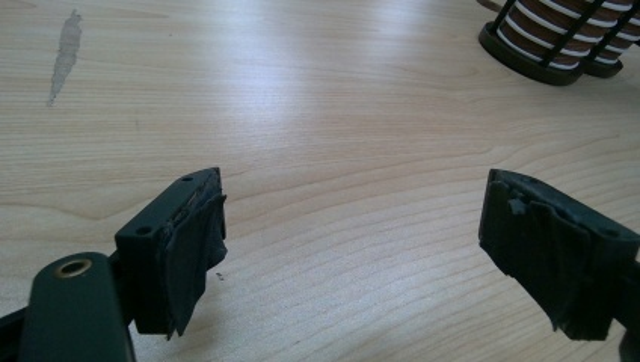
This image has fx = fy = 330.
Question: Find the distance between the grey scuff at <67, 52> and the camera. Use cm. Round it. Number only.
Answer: 18

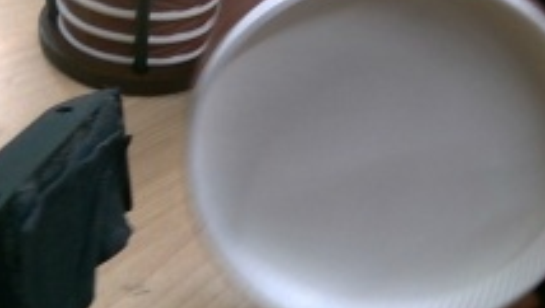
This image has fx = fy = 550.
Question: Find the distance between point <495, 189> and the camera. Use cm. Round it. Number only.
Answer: 9

